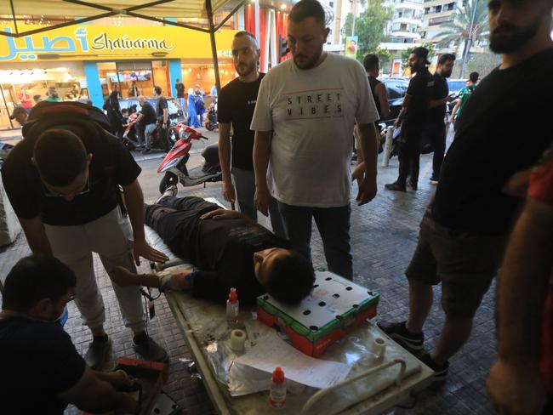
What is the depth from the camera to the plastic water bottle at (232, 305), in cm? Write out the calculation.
Edge pixels: (233, 287), (232, 323)
True size across the line of sight: about 17.8 cm
Size in the image = sqrt((233 - 232)^2 + (323 - 287)^2) = 36 px
Focal length: about 330 px
Distance from the camera = focal length * true size / size in the image = 330 * 17.8 / 36 = 163.2 cm
